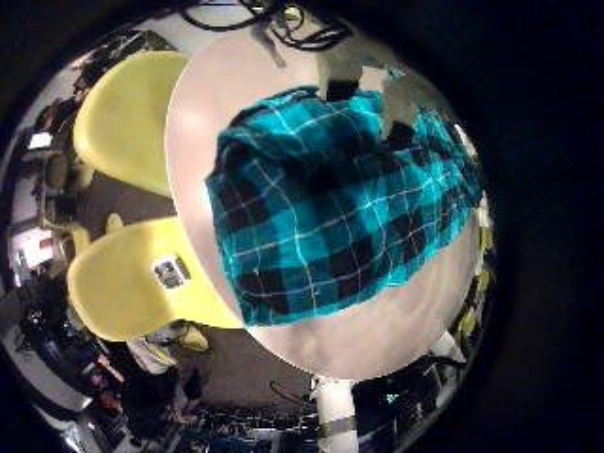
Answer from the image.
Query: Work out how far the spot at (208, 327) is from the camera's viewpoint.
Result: The spot at (208, 327) lies at roughly 124.7 centimetres from the camera.
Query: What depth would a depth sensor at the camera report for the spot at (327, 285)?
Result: The distance from the camera to the spot at (327, 285) comes out to 9.8 centimetres.
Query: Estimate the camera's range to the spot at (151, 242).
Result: The distance from the camera to the spot at (151, 242) is 53.8 centimetres.
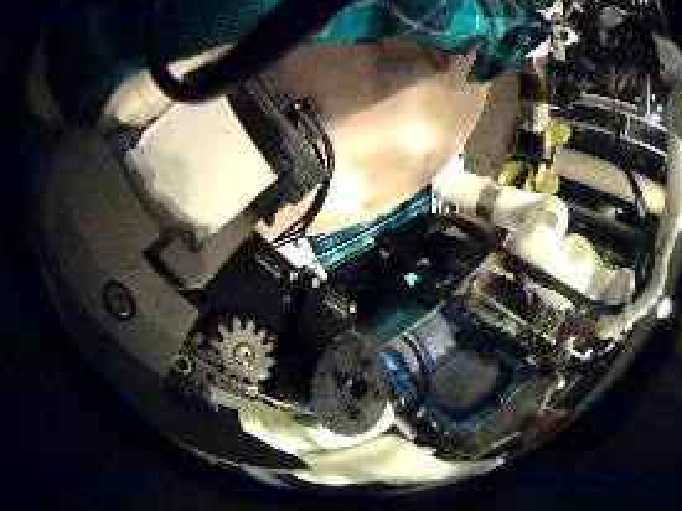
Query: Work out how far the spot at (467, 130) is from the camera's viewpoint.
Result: The spot at (467, 130) lies at roughly 29.0 centimetres from the camera.
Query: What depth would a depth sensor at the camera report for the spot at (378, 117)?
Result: The distance from the camera to the spot at (378, 117) comes out to 20.7 centimetres.
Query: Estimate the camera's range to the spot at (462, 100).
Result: The distance from the camera to the spot at (462, 100) is 23.6 centimetres.
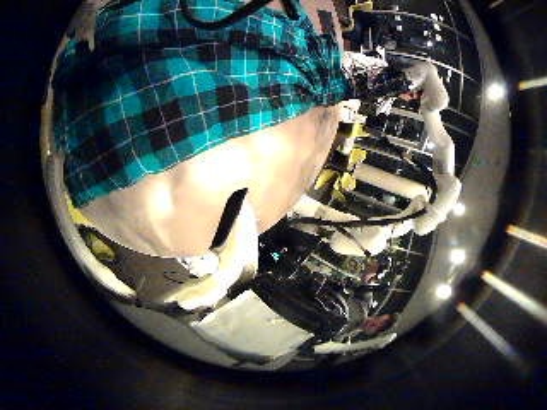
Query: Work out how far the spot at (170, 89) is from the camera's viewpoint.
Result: The spot at (170, 89) lies at roughly 9.7 centimetres from the camera.
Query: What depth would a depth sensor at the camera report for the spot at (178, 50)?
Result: The distance from the camera to the spot at (178, 50) comes out to 9.8 centimetres.
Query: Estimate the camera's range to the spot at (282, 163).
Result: The distance from the camera to the spot at (282, 163) is 31.6 centimetres.
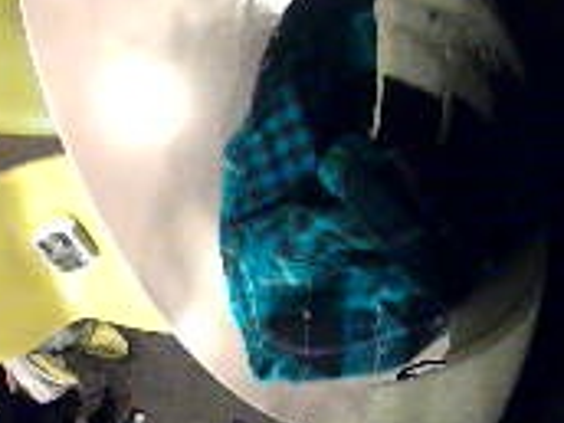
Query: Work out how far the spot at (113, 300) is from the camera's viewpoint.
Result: The spot at (113, 300) lies at roughly 50.8 centimetres from the camera.
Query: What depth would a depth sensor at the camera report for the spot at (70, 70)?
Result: The distance from the camera to the spot at (70, 70) comes out to 8.1 centimetres.
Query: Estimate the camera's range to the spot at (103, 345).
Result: The distance from the camera to the spot at (103, 345) is 107.3 centimetres.
